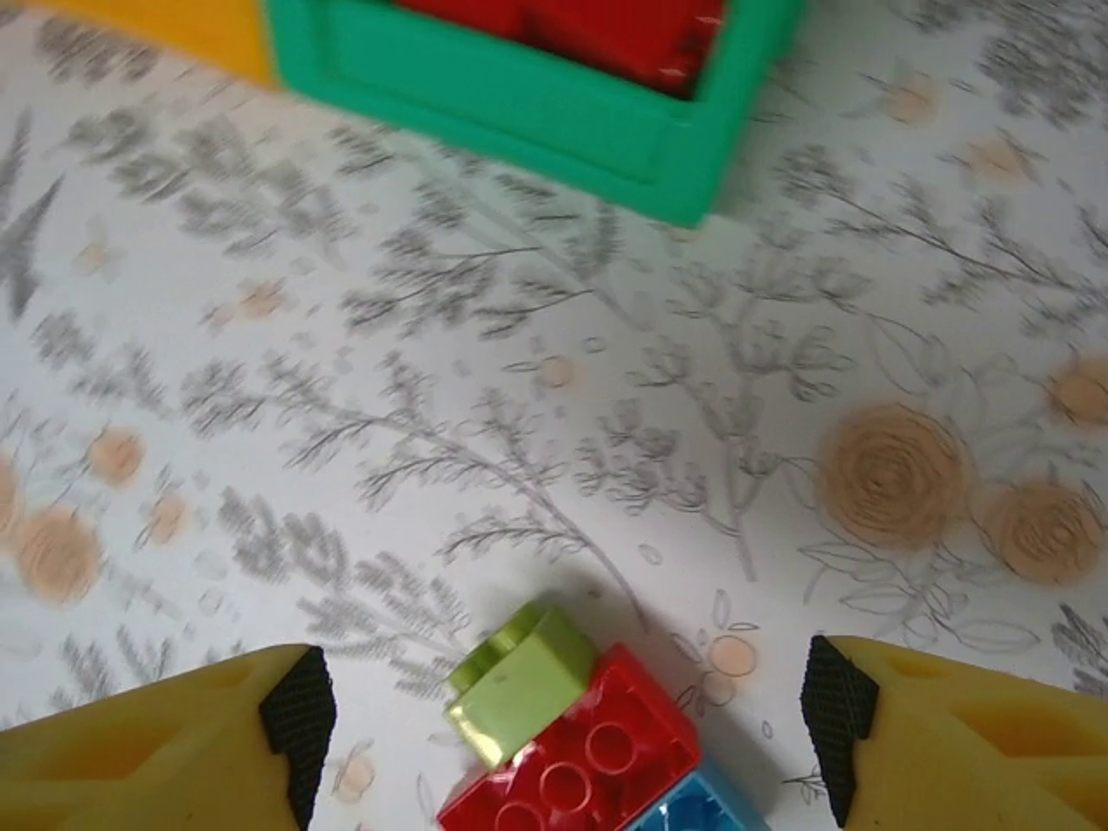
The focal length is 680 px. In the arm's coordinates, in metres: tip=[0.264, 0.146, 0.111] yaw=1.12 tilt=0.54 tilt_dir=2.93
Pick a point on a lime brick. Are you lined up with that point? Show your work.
Lime brick: pixel (528, 676)
Where the gripper would land: (612, 569)
Gap right in the picture ≈ -0.019 m
Gap up in the picture ≈ -0.020 m
Picture right, in the arm's axes = (cos(yaw), sin(yaw)) = (cos(1.12), sin(1.12)) = (0.436, 0.900)
Picture up, in the arm's axes = (-sin(yaw), cos(yaw)) = (-0.900, 0.436)
Move = gap right × picture right + gap up × picture up = -0.019 × (0.436, 0.900) + (-0.020) × (-0.900, 0.436) = (0.010, -0.026) m
New position = tip + move = (0.264, 0.146) + (0.010, -0.026) = (0.274, 0.120) m
Distance to move = √(0.010² + (-0.026)²) = 0.028 m
Lined up (within 0.02 m)? 0.028 ≥ 0.02, so no
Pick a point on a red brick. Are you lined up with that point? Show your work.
Red brick: pixel (580, 771)
Where the gripper would land: (612, 569)
Gap right in the picture ≈ -0.007 m
Gap up in the picture ≈ -0.047 m
Picture right, in the arm's axes = (cos(yaw), sin(yaw)) = (cos(1.12), sin(1.12)) = (0.436, 0.900)
Picture up, in the arm's axes = (-sin(yaw), cos(yaw)) = (-0.900, 0.436)
Move = gap right × picture right + gap up × picture up = -0.007 × (0.436, 0.900) + (-0.047) × (-0.900, 0.436) = (0.039, -0.027) m
New position = tip + move = (0.264, 0.146) + (0.039, -0.027) = (0.303, 0.119) m
Distance to move = √(0.039² + (-0.027)²) = 0.047 m
Lined up (within 0.02 m)? 0.047 ≥ 0.02, so no
